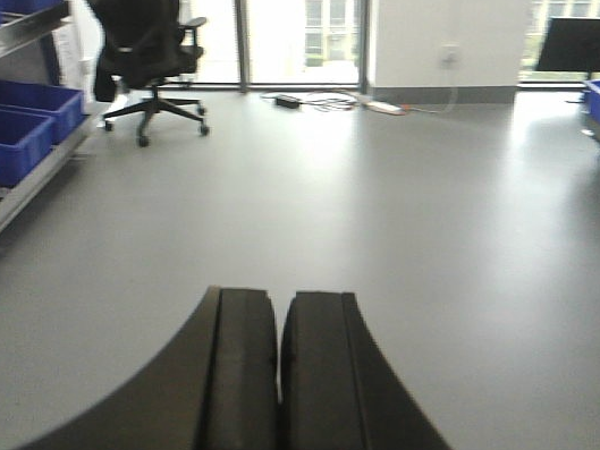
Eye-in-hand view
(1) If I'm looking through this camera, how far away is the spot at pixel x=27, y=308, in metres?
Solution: 1.713 metres
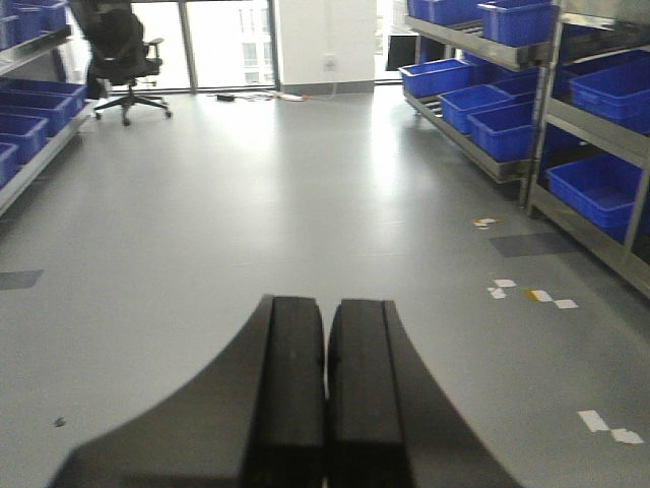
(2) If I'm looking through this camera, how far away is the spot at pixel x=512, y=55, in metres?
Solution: 2.170 metres
